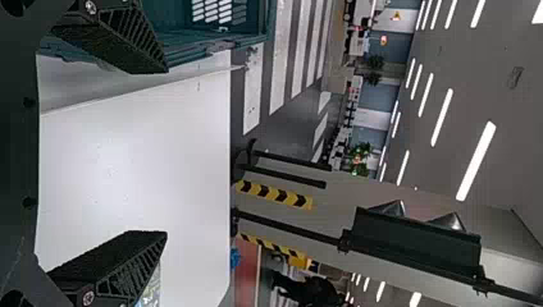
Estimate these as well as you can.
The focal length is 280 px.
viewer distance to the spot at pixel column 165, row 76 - 0.5 m
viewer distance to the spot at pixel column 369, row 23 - 6.6 m
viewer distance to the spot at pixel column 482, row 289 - 1.5 m
